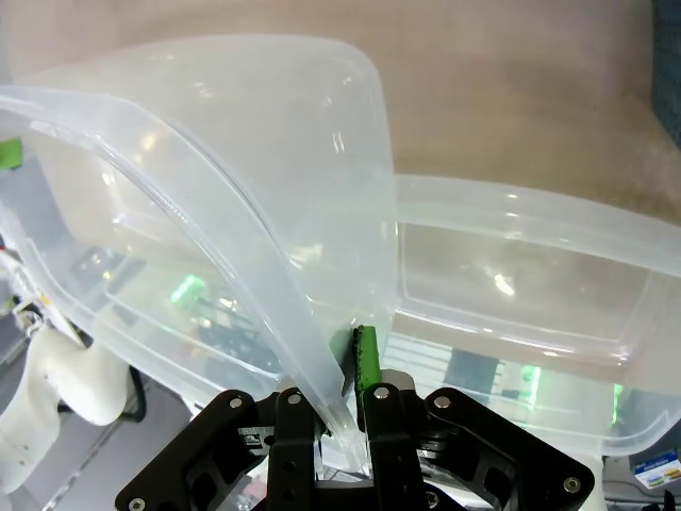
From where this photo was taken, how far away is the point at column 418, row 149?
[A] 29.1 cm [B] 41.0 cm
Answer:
A
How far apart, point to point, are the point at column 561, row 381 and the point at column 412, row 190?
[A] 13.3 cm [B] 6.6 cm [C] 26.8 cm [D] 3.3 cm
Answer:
C
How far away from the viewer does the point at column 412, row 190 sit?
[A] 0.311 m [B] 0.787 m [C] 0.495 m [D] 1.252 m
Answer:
A
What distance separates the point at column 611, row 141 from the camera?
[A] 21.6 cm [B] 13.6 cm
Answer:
A
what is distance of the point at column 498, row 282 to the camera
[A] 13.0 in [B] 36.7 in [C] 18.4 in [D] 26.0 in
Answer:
A
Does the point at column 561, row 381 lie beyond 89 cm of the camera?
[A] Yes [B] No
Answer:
B
